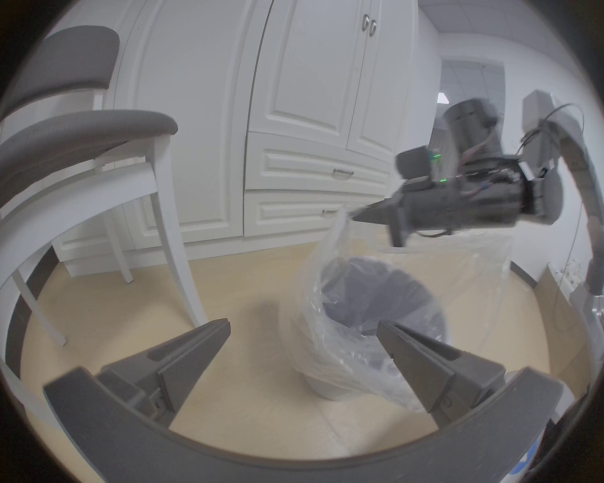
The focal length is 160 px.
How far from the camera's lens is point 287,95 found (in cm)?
40.0

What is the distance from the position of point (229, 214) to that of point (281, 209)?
0.20m

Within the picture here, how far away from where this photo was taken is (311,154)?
54.0 centimetres

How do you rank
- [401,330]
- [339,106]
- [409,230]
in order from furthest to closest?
[339,106] > [409,230] > [401,330]

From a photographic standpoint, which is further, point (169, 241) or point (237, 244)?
point (237, 244)

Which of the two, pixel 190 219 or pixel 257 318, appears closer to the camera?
pixel 257 318

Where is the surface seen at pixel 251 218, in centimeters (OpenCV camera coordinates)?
(-18.1, -8.6, 57.7)

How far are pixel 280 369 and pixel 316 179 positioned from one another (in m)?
0.61

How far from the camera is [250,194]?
0.53 metres

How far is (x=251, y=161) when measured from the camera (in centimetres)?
46.3

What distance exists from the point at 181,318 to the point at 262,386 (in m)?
0.27

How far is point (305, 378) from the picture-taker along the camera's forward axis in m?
0.29

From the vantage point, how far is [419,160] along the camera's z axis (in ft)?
0.43

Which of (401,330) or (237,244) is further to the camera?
(237,244)

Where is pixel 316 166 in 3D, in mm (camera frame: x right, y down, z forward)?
(56, -284, 576)

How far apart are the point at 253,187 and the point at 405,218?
1.561ft

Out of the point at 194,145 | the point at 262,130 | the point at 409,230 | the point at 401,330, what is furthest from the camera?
the point at 262,130

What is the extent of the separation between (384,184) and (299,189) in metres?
0.53

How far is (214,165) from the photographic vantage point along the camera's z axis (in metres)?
0.42

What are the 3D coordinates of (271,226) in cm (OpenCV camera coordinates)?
(-12.0, -6.1, 63.6)

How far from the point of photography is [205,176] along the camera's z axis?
426mm

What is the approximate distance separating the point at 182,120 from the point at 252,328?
0.58m

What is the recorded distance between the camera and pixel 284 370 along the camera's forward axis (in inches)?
11.80
